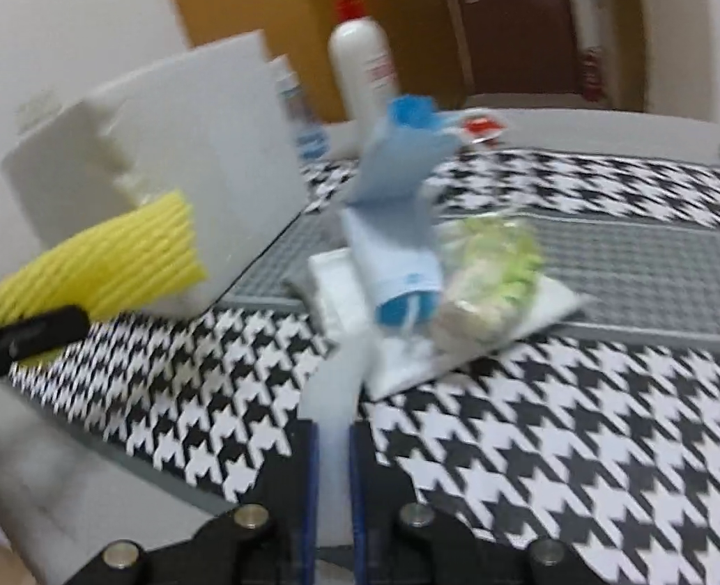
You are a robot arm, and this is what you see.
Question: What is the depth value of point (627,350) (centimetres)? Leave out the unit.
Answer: 16.7

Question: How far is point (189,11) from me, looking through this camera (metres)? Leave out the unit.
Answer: 1.341

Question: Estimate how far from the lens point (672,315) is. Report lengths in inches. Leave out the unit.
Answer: 6.8

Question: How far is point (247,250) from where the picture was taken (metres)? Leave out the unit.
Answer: 0.298

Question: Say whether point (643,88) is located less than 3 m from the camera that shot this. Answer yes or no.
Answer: yes

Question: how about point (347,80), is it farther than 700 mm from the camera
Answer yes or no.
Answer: no

